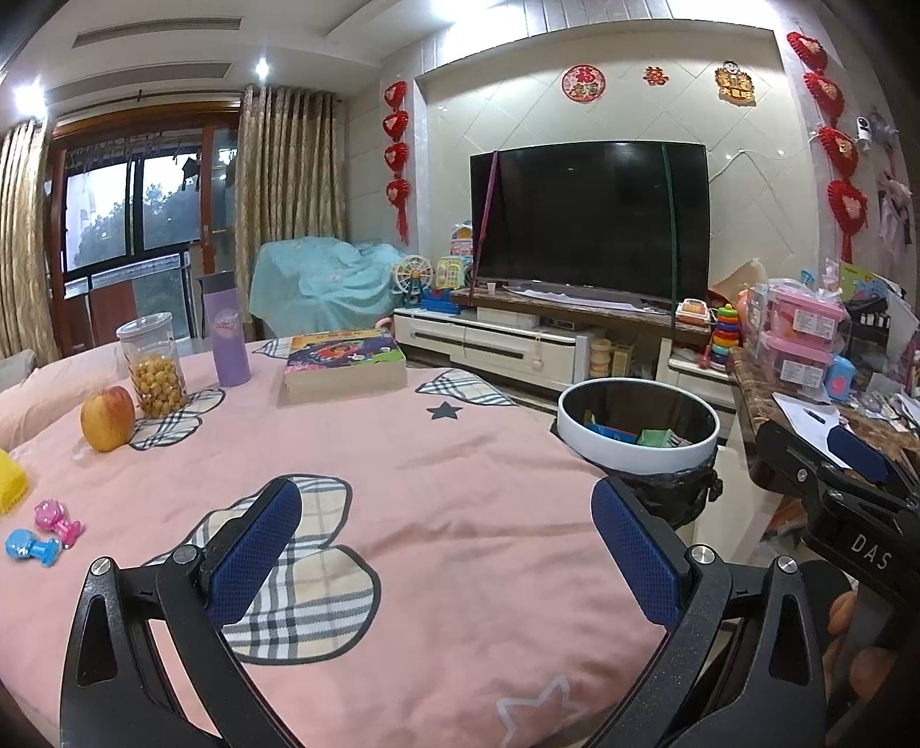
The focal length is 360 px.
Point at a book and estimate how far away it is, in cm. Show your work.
Pixel: (362, 362)
Endpoints: (285, 371), (404, 356)
Size in pixels = sqrt((404 - 285)^2 + (371 - 356)^2) = 120 px
Real size ≈ 17.5 cm
Depth = focal length * real size / size in pixels = 360 * 17.5 / 120 = 52.5 cm
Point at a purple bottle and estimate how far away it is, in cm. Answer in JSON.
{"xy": [218, 289], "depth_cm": 48.1}
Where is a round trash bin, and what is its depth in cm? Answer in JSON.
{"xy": [675, 481], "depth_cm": 26.4}
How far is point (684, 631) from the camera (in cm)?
4.0
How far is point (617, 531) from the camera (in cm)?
8.6
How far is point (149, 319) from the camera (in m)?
0.400
